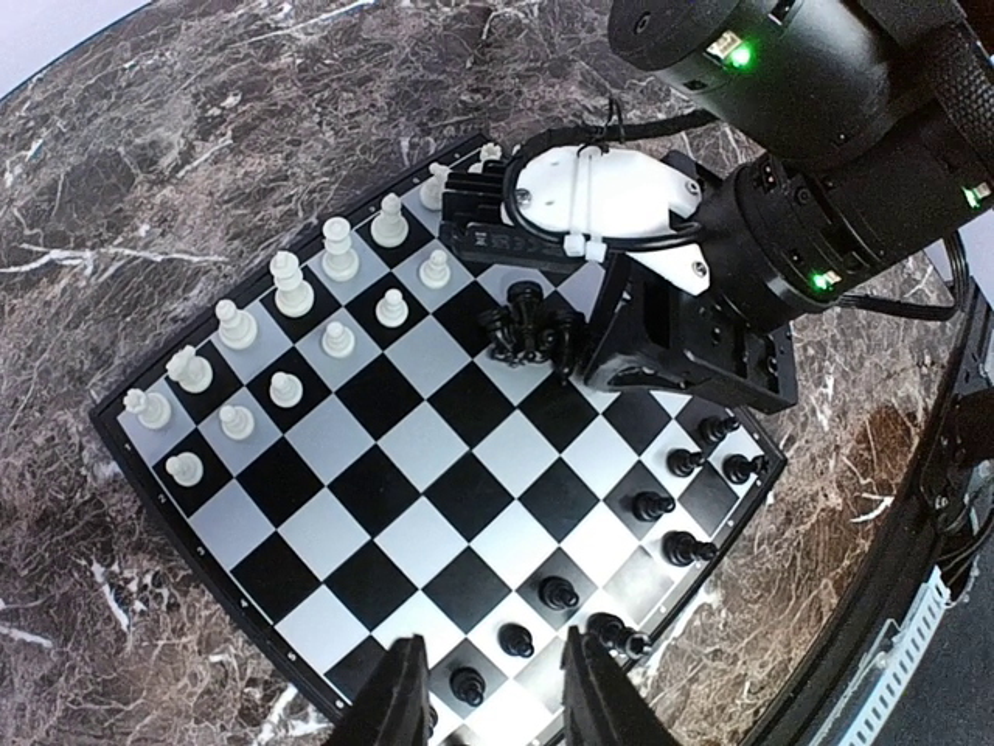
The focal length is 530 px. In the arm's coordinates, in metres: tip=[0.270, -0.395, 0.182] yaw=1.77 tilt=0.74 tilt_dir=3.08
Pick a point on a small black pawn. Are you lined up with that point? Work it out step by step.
Small black pawn: pixel (681, 550)
Going straight down, the gripper lands at: (422, 586)
Offset right in the picture ≈ 0.129 m
Offset up in the picture ≈ 0.010 m
Picture right, in the arm's axes = (cos(yaw), sin(yaw)) = (cos(1.77), sin(1.77)) = (-0.198, 0.980)
Picture up, in the arm's axes = (-sin(yaw), cos(yaw)) = (-0.980, -0.198)
Move = offset right × picture right + offset up × picture up = 0.129 × (-0.198, 0.980) + 0.010 × (-0.980, -0.198) = (-0.035, 0.124) m
Goal = tip + move = (0.270, -0.395) + (-0.035, 0.124) = (0.235, -0.271) m
Distance to move = √((-0.035)² + 0.124²) = 0.129 m
Lined up (within 0.02 m)? 0.129 ≥ 0.02, so no
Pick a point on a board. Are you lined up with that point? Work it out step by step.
Board: pixel (437, 477)
Going straight down, the gripper lands at: (422, 586)
Offset right in the picture ≈ 0.007 m
Offset up in the picture ≈ 0.051 m
Picture right, in the arm's axes = (cos(yaw), sin(yaw)) = (cos(1.77), sin(1.77)) = (-0.198, 0.980)
Picture up, in the arm's axes = (-sin(yaw), cos(yaw)) = (-0.980, -0.198)
Move = offset right × picture right + offset up × picture up = 0.007 × (-0.198, 0.980) + 0.051 × (-0.980, -0.198) = (-0.051, -0.003) m
Goal = tip + move = (0.270, -0.395) + (-0.051, -0.003) = (0.219, -0.398) m
Distance to move = √((-0.051)² + (-0.003)²) = 0.051 m
Lined up (within 0.02 m)? 0.051 ≥ 0.02, so no
